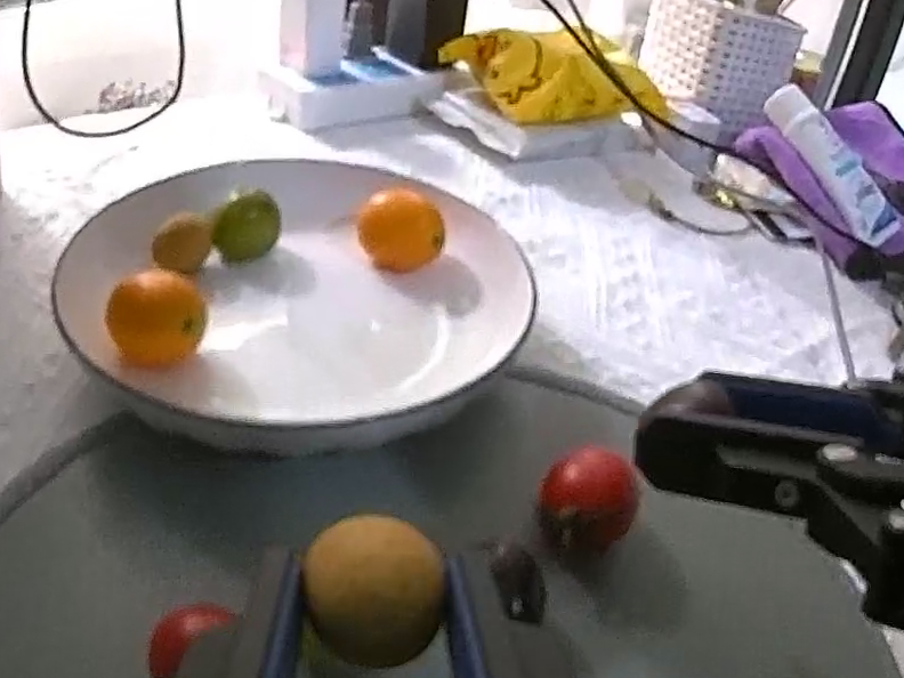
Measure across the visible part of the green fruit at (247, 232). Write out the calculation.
Real size ≈ 2.9 cm
Endpoints: (247, 191), (247, 261)
Size in the image = 261 − 191 = 70 px
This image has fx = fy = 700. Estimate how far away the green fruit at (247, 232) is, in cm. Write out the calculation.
Distance from the camera = focal length × real size / size in the image = 700 × 2.9 / 70 = 29.0 cm
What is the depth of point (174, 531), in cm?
19.8
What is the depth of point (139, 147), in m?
0.377
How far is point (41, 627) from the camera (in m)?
0.169
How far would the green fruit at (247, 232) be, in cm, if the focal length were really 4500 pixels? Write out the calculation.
Distance from the camera = focal length × real size / size in the image = 4500 × 2.9 / 70 = 186.4 cm
